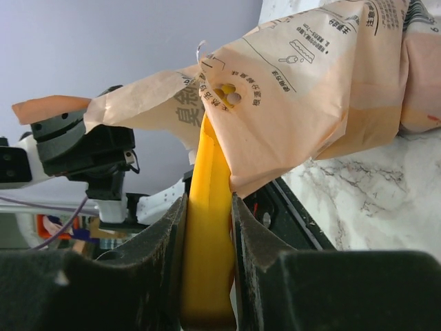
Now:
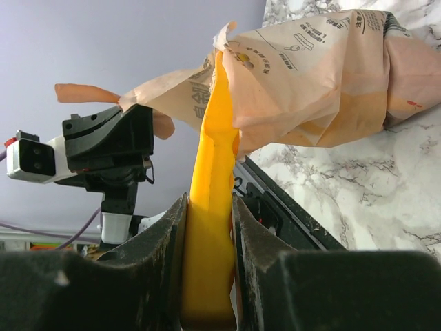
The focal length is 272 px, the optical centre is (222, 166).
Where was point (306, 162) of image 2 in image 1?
hidden
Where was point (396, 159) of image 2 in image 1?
[406, 172]
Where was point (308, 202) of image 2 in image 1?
[305, 195]
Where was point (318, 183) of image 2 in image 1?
[316, 177]
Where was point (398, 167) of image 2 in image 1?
[407, 182]
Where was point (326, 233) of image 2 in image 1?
[321, 231]
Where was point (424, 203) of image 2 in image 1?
[431, 229]
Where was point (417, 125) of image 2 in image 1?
[436, 138]
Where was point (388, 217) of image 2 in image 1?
[389, 234]
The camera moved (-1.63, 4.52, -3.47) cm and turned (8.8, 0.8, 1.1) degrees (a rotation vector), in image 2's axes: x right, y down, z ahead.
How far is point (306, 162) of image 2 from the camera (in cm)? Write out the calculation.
Match in image 1: hidden, so can't triangulate
Estimated depth ≈ 43.5 cm
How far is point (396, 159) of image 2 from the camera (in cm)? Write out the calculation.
Match in image 1: (406, 172)
Lens distortion: small
Corrected for the turn = (406, 172) rotated by (-8.8, -0.8, -1.1) degrees = (404, 210)
Disparity in y = 210 - 159 = 51 px
Pixels from centre = 210 - 166 = 44 px
Depth = (focal length * move down - pixels from centre * move ahead) / disparity = (272 * 4.52 - 44 * (-3.47)) / 51 = (1229.44 - (-152.68)) / 51 = 1382.12 / 51 = 27.1 cm
